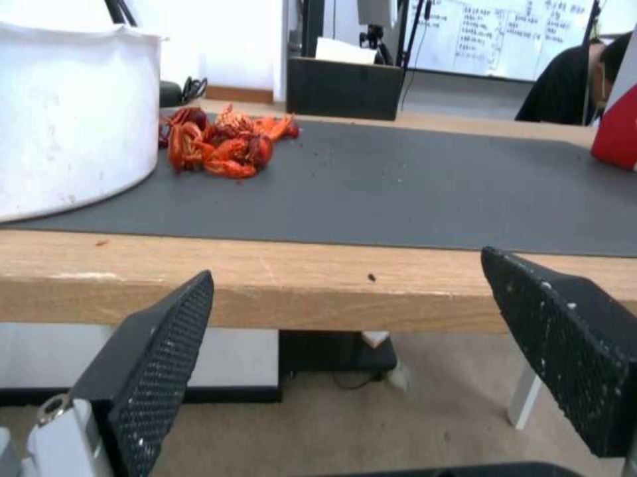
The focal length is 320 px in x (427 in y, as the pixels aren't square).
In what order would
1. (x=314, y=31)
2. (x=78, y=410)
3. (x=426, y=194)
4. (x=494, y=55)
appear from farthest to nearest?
1. (x=494, y=55)
2. (x=314, y=31)
3. (x=426, y=194)
4. (x=78, y=410)

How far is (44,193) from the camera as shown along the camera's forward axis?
20.7 cm

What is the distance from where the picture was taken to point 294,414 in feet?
3.496

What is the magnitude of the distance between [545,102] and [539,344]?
2.110m

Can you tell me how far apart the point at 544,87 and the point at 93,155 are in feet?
7.039

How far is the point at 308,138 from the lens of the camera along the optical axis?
1.529ft

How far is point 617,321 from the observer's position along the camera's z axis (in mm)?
74

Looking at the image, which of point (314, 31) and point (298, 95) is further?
point (314, 31)

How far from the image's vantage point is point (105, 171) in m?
0.232

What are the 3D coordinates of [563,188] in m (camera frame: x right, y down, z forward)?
(0.279, -0.045, 0.363)

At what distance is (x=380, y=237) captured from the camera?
0.232 meters

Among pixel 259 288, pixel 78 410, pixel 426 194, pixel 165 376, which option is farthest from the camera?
pixel 426 194

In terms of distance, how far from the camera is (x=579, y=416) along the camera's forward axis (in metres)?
0.076

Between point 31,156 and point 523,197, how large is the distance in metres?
0.406

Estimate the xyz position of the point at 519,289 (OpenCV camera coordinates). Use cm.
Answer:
(6.1, 1.1, 9.7)

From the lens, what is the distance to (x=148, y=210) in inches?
9.31

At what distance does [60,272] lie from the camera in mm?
172

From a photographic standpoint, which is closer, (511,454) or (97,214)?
(97,214)

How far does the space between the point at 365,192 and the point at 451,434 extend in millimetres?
996

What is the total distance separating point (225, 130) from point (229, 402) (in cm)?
90.4

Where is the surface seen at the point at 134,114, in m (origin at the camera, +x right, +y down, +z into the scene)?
(-0.139, -0.072, 0.242)

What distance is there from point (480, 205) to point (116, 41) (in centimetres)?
30.5

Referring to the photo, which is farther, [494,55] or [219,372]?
[494,55]
